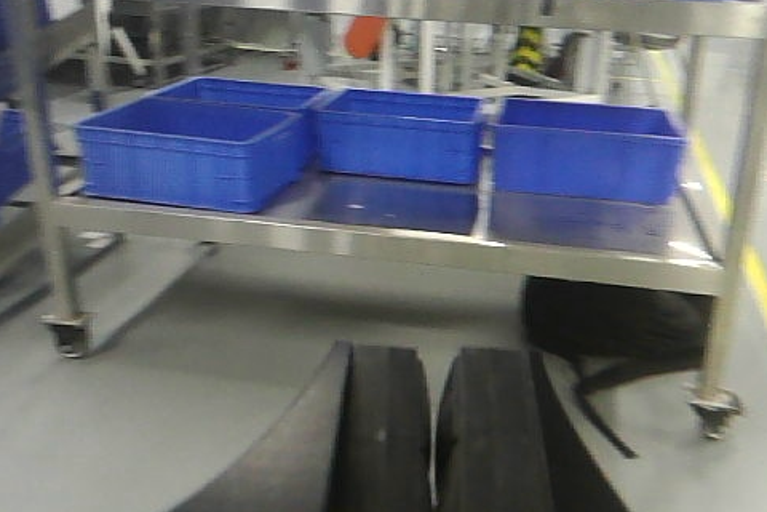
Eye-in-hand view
Q: Depth to the blue crate at column 556, row 149, please.
A: 5.5 feet.
Q: Can I get the width of the blue crate at column 556, row 149?
A: 1.3 feet.
